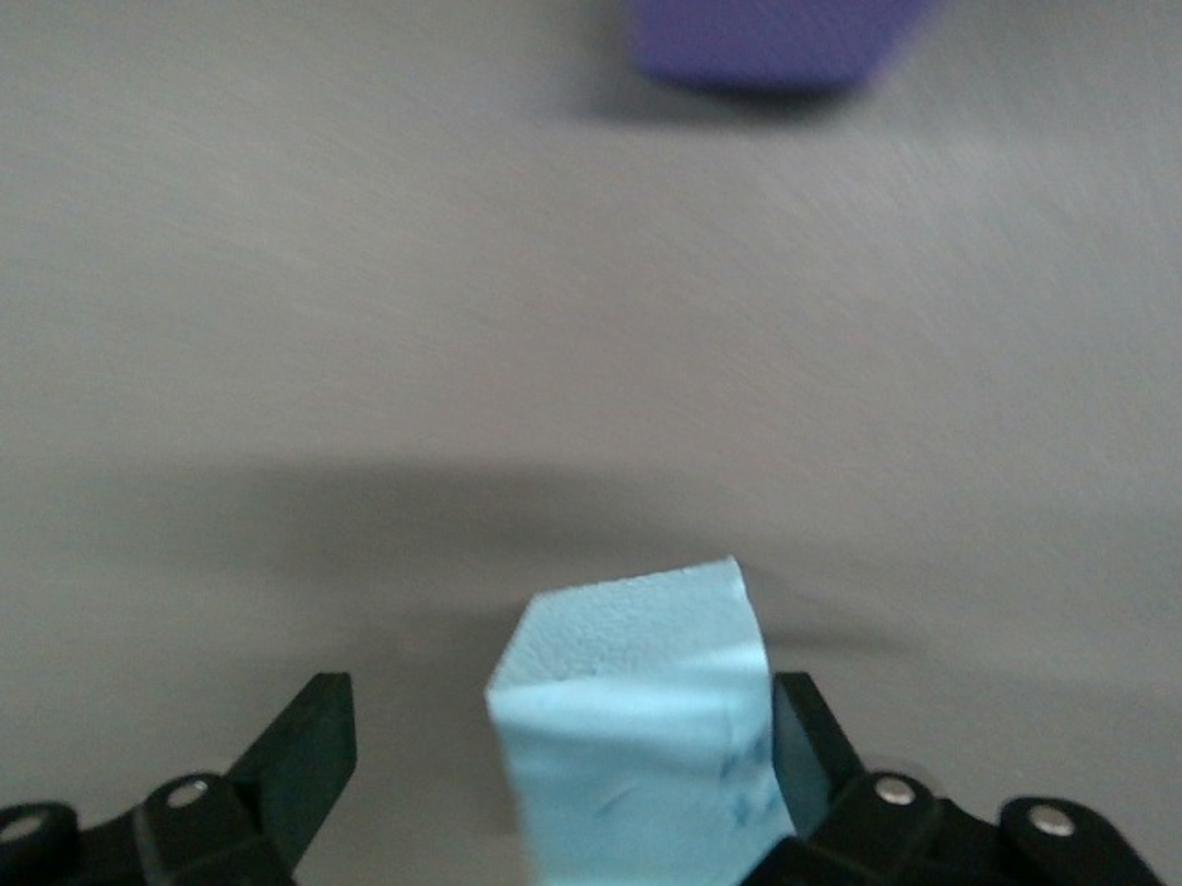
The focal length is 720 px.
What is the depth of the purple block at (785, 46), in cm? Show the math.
True size ~ 6.2 cm
Edges: (632, 46), (896, 46)
Size in pixels = 896 - 632 = 264 px
Distance = focal length * true size / size in pixels = 720 * 6.2 / 264 = 16.9 cm
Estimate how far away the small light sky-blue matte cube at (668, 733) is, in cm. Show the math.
True size ~ 5.6 cm
Edges: (506, 763), (769, 715)
Size in pixels = sqrt((769 - 506)**2 + (763 - 715)**2) = 267 px
Distance = focal length * true size / size in pixels = 720 * 5.6 / 267 = 15.1 cm
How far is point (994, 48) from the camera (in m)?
0.178
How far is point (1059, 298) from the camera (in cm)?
18.4
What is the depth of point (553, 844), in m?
0.153
